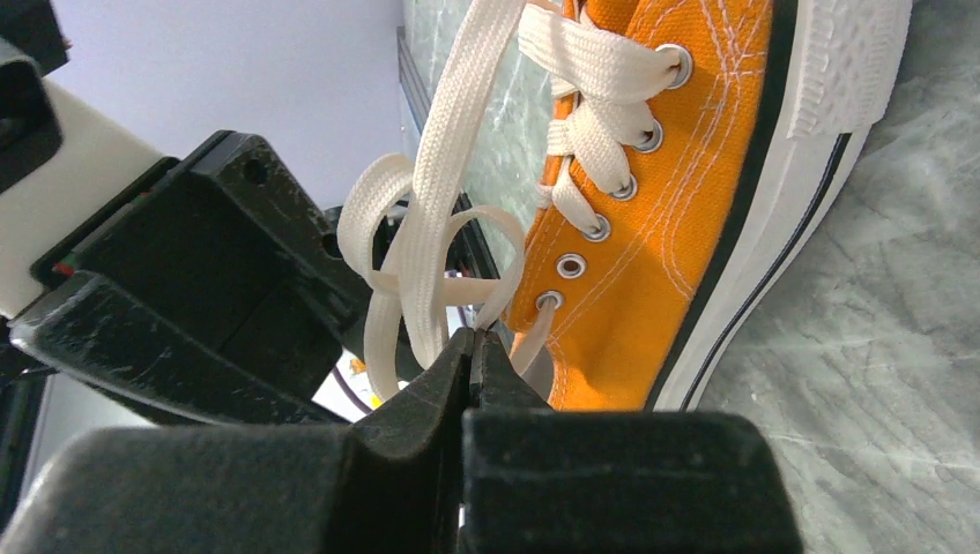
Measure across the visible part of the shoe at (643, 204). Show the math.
Physical size ≈ 12.1 cm
Edge pixels: (346, 204), (829, 204)
Apparent size = 829 - 346 = 483 px
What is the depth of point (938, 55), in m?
0.094
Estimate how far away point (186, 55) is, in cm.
56.0
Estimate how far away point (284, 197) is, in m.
0.155
